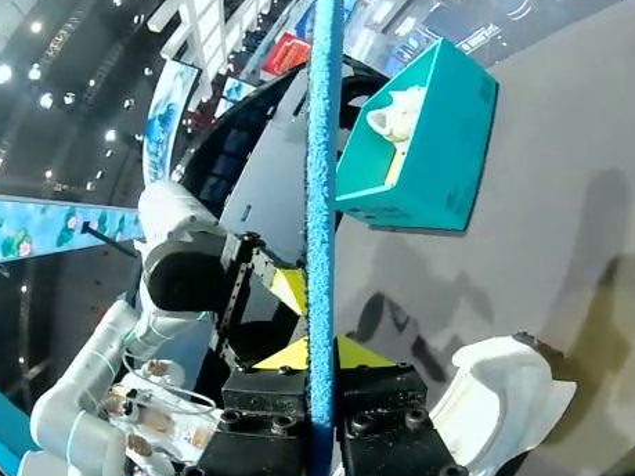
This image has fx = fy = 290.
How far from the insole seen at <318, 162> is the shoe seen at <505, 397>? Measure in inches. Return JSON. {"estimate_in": 7.9}
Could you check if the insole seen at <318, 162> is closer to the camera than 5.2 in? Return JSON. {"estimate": true}
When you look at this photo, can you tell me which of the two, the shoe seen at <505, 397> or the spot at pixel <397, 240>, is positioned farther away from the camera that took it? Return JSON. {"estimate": "spot at pixel <397, 240>"}
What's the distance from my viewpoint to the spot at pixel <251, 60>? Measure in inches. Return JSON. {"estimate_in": 232.7}
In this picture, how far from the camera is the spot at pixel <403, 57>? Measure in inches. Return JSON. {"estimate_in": 182.7}
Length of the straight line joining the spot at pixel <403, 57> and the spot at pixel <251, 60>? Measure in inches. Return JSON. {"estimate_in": 139.4}
